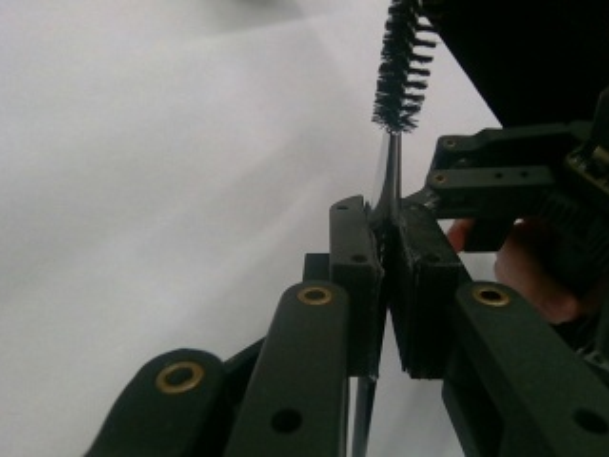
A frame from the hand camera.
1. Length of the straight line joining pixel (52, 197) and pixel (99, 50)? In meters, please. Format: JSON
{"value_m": 0.078}
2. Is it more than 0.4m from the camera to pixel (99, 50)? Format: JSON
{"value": false}
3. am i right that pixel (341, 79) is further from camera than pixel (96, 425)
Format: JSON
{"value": true}
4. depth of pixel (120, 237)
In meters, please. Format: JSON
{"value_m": 0.168}
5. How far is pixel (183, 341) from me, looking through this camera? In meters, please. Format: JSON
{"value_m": 0.167}
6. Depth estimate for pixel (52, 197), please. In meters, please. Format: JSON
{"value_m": 0.159}
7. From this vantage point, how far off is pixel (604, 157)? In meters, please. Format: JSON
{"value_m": 0.145}
